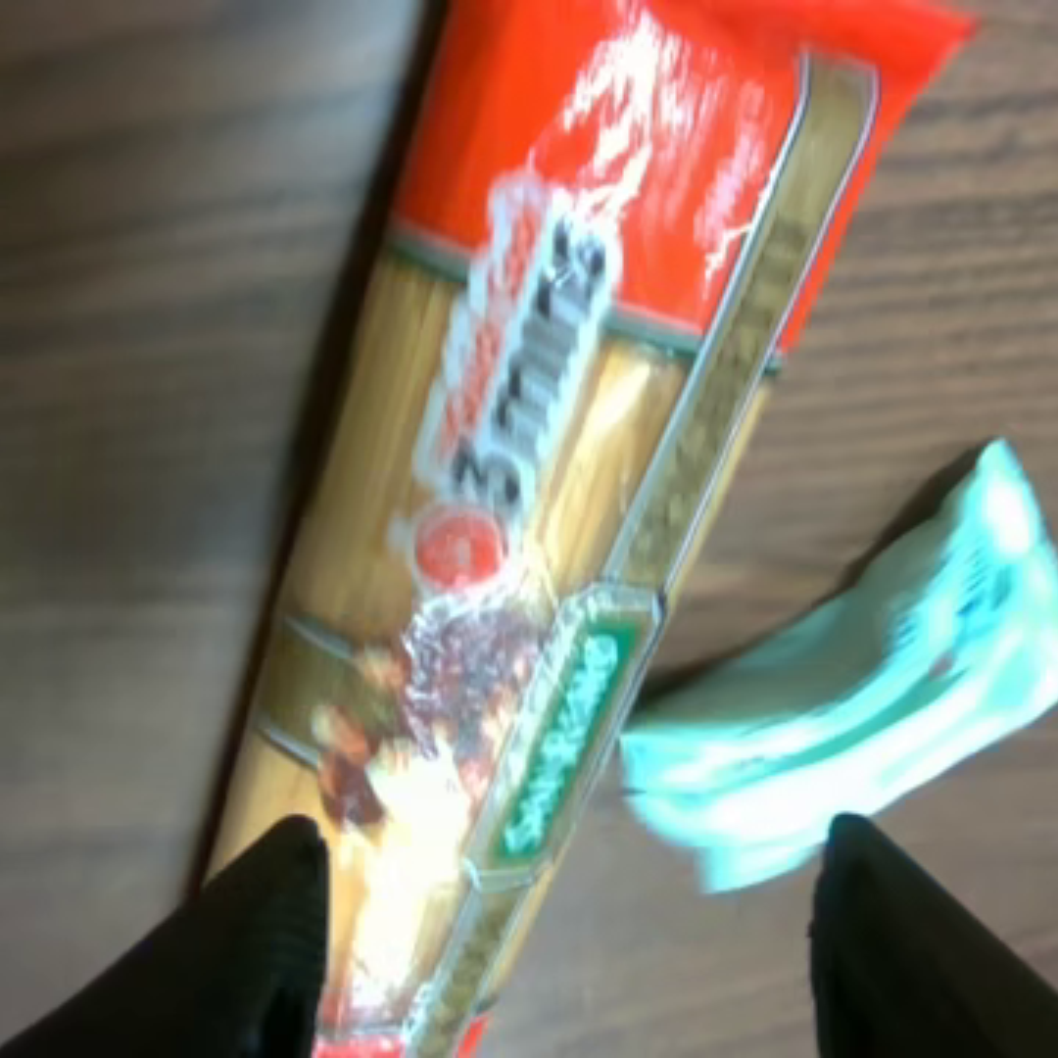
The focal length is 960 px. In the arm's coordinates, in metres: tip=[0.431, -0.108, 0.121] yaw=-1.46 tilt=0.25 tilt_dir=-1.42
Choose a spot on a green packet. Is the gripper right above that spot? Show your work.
Green packet: at (953, 645)
Spot straight below the gripper: (430, 512)
Gap right in the image ≈ 0.129 m
Gap up in the image ≈ -0.055 m
Image right, in the arm's axes = (cos(yaw), sin(yaw)) = (cos(-1.46), sin(-1.46)) = (0.111, -0.994)
Image up, in the arm's axes = (-sin(yaw), cos(yaw)) = (0.994, 0.111)
Move = gap right · image right + gap up · image up = 0.129 · (0.111, -0.994) + (-0.055) · (0.994, 0.111) = (-0.040, -0.134) m
Goal = tip + move = (0.431, -0.108) + (-0.040, -0.134) = (0.391, -0.242) m
Length of the move = √((-0.040)² + (-0.134)²) = 0.140 m
Lined up (within 0.02 m)? 0.140 ≥ 0.02, so no
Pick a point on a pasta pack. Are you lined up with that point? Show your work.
Pasta pack: at (653, 133)
Spot straight below the gripper: (430, 512)
Gap right in the image ≈ 0.037 m
Gap up in the image ≈ 0.064 m
Image right, in the arm's axes = (cos(yaw), sin(yaw)) = (cos(-1.46), sin(-1.46)) = (0.111, -0.994)
Image up, in the arm's axes = (-sin(yaw), cos(yaw)) = (0.994, 0.111)
Move = gap right · image right + gap up · image up = 0.037 · (0.111, -0.994) + 0.064 · (0.994, 0.111) = (0.068, -0.030) m
Goal = tip + move = (0.431, -0.108) + (0.068, -0.030) = (0.499, -0.138) m
Length of the move = √(0.068² + (-0.030)²) = 0.074 m
Lined up (within 0.02 m)? 0.074 ≥ 0.02, so no
